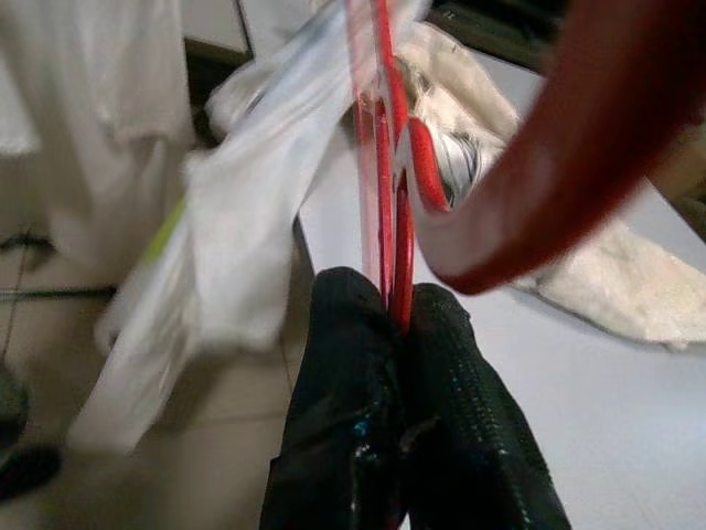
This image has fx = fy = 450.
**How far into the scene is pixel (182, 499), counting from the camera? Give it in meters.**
The camera is 0.811 meters from pixel (182, 499).

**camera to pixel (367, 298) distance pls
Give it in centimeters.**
It's 7.9 centimeters away.

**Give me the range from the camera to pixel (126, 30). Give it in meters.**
0.532 meters from the camera.

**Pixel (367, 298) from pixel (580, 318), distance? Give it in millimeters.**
The distance is about 383 millimeters.

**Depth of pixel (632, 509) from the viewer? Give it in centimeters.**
Looks like 30.1 centimeters.

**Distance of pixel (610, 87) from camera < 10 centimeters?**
Yes

